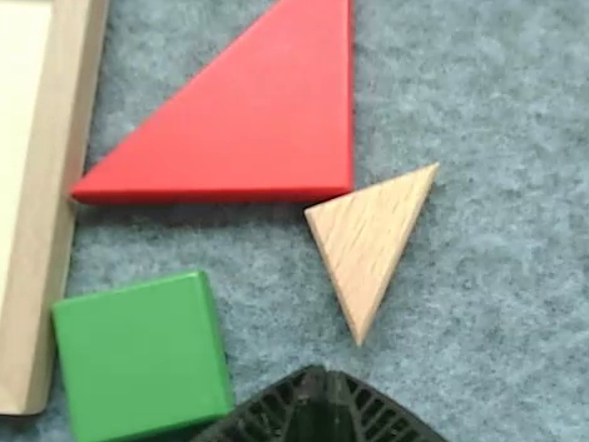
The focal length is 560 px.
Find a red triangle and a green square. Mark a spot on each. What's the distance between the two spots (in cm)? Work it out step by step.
Red triangle: pixel (257, 129), depth ≈ 13.6 cm
Green square: pixel (140, 346), depth ≈ 12.8 cm
Difference in the image plane ≈ 5.7 cm
Depth difference = 13.6 − 12.8 = 0.8 cm
Straight-line distance = √(difference in the image plane² + depth difference²) = √(5.7² + 0.8²) = 5.8 cm
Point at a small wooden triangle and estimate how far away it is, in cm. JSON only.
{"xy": [364, 227], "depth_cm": 13.1}
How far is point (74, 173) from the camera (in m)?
0.14
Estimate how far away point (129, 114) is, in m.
0.15
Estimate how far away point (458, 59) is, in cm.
15.0
